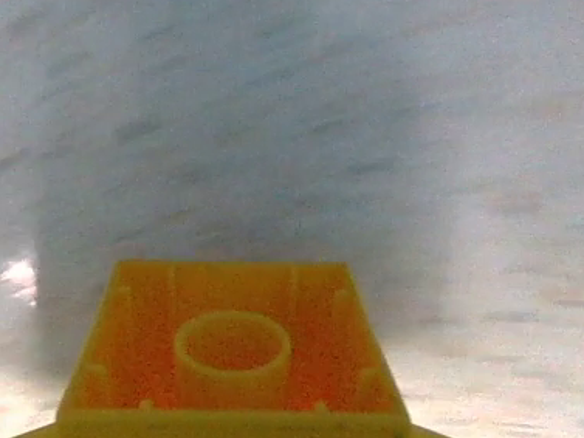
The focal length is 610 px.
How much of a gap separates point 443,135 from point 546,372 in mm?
48

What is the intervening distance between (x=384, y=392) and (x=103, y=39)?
5.8 centimetres

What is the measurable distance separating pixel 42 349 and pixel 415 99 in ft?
0.232

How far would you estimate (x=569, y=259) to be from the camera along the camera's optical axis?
0.103 meters

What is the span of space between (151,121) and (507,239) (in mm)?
59

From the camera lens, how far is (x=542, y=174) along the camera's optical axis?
0.097 metres

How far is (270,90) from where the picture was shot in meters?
0.087

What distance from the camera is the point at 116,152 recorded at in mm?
86

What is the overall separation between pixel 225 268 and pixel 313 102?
27mm

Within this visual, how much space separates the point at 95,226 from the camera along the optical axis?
90mm

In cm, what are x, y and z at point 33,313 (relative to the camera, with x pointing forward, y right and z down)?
(9.3, -4.2, 1.5)

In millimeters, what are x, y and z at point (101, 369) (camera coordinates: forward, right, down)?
(63, -21, 16)

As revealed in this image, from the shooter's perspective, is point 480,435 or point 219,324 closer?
point 219,324

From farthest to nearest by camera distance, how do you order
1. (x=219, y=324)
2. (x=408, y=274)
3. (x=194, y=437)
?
1. (x=408, y=274)
2. (x=219, y=324)
3. (x=194, y=437)

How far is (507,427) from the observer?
11.4 centimetres

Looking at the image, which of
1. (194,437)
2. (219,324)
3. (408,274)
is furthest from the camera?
(408,274)

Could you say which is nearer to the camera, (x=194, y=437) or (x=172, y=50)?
(x=194, y=437)

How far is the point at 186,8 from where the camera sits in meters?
0.081

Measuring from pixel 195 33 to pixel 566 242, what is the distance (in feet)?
0.219

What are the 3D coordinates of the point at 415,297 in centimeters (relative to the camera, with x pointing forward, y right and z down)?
(10.2, 2.0, 1.3)

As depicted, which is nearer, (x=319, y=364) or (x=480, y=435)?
(x=319, y=364)

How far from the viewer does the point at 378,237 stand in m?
0.097

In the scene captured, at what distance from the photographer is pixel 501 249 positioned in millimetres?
101
